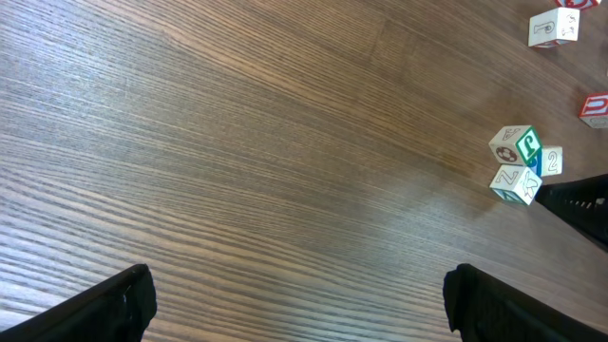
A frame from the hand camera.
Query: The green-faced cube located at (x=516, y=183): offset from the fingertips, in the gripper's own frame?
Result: Go 215mm right, 75mm down and 202mm forward.
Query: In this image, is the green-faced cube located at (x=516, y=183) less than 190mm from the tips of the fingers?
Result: No
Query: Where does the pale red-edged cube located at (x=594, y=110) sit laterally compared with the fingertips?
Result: 338mm right, roughly.
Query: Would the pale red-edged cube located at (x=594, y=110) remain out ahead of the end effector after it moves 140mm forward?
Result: Yes
